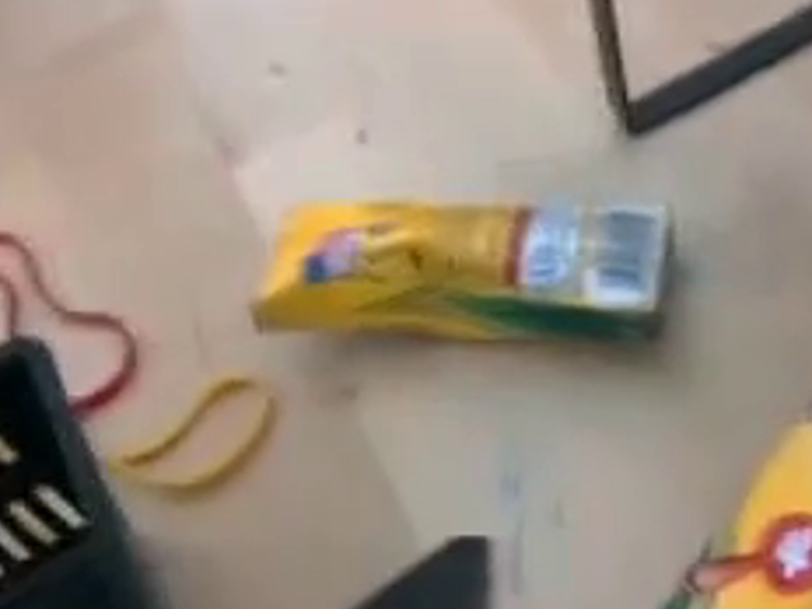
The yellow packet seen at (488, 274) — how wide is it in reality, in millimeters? Just about 30 millimeters.
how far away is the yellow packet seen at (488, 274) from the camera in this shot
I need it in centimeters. I'd say 25.5 centimeters.
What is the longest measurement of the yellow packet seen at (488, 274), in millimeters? Somewhere around 91 millimeters.
